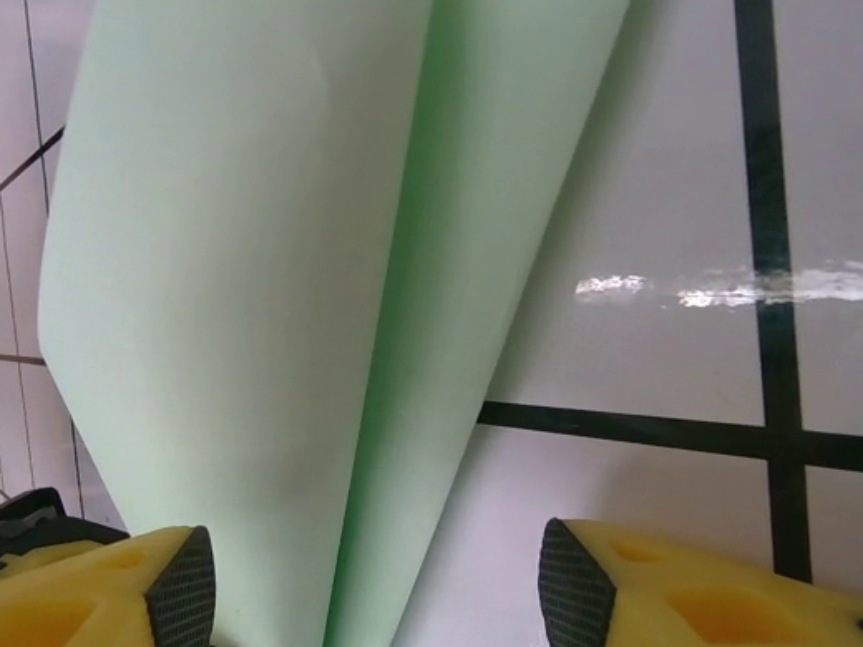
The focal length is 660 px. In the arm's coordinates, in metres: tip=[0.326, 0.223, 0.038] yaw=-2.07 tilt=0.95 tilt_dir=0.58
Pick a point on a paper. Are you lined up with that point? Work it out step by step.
Paper: at (531, 2)
Going straight down, the gripper lands at: (501, 511)
Error right in the image: about 0.010 m
Error up in the image: about 0.078 m
Image right, in the arm's axes = (cos(yaw), sin(yaw)) = (cos(-2.07), sin(-2.07)) = (-0.479, -0.878)
Image up, in the arm's axes = (-sin(yaw), cos(yaw)) = (0.878, -0.479)
Move = error right * image right + error up * image up = 0.010 * (-0.479, -0.878) + 0.078 * (0.878, -0.479) = (0.064, -0.046) m
Goal = tip + move = (0.326, 0.223) + (0.064, -0.046) = (0.390, 0.177) m
Distance to move = sqrt(0.064^2 + (-0.046)^2) = 0.079 m
Lined up (within 0.02 m)? 0.079 >= 0.02, so no
